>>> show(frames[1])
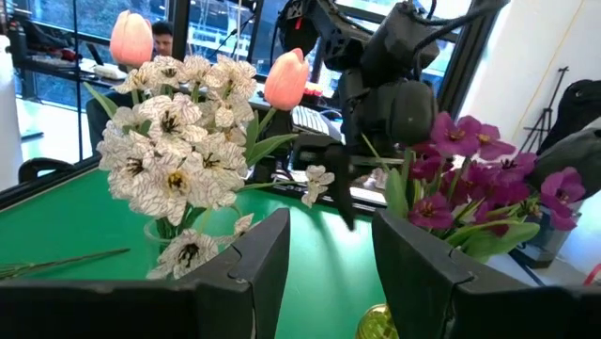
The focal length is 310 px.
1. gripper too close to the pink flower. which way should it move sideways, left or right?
left
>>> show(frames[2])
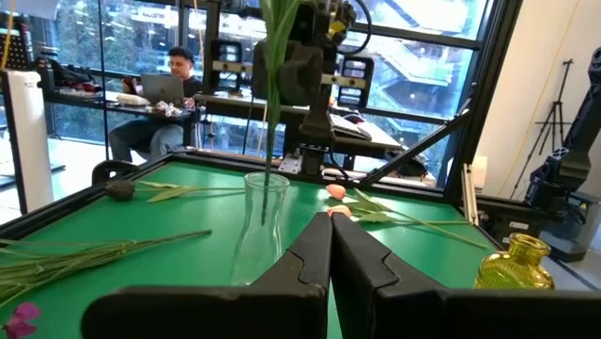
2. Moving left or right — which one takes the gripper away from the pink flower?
right
